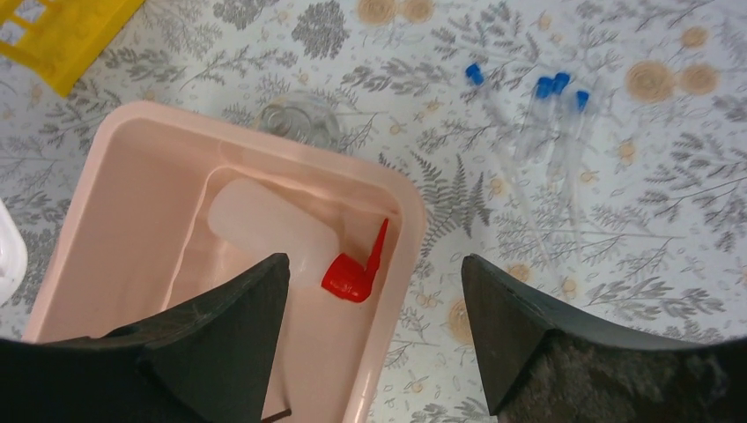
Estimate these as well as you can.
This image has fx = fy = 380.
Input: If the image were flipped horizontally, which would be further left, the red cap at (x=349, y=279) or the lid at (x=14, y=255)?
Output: The red cap
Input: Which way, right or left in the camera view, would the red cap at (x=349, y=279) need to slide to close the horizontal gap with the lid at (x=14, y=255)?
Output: Left
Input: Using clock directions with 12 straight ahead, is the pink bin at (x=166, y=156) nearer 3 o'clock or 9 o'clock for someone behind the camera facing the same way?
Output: 9 o'clock
